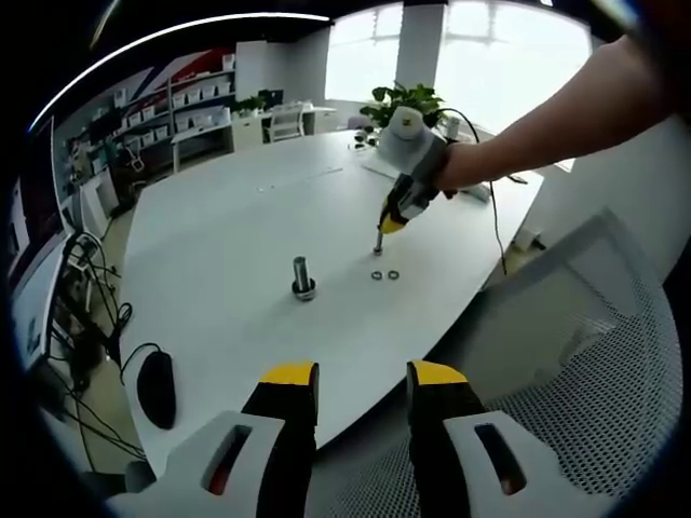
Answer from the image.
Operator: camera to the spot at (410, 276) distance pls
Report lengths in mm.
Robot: 386
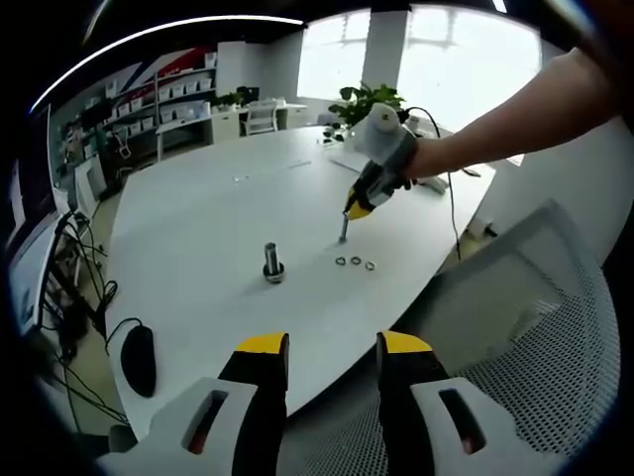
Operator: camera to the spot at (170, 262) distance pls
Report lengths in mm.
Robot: 328
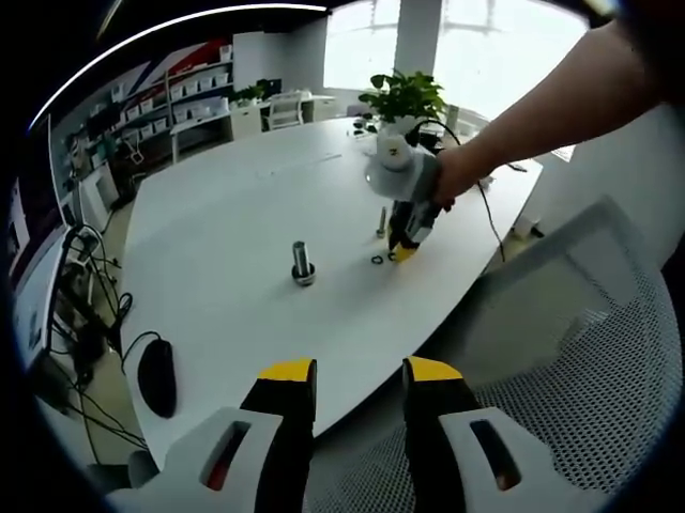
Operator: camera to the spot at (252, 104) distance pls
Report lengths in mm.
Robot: 2418
